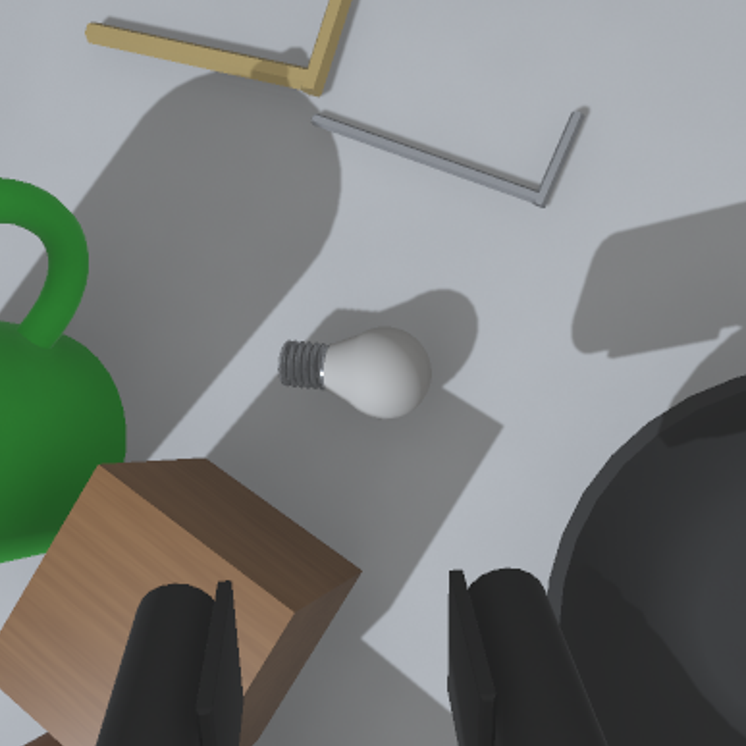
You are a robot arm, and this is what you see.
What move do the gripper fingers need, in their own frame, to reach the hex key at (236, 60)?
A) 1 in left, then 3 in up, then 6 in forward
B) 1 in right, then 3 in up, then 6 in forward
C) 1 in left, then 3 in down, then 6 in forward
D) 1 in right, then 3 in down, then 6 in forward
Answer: A)
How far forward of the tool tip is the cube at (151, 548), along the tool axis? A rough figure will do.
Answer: 2 in
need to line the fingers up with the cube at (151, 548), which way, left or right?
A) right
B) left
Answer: B)
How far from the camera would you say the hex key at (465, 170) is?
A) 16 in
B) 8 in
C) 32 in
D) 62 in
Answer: B)
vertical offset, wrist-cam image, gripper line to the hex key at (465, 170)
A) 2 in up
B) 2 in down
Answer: A)
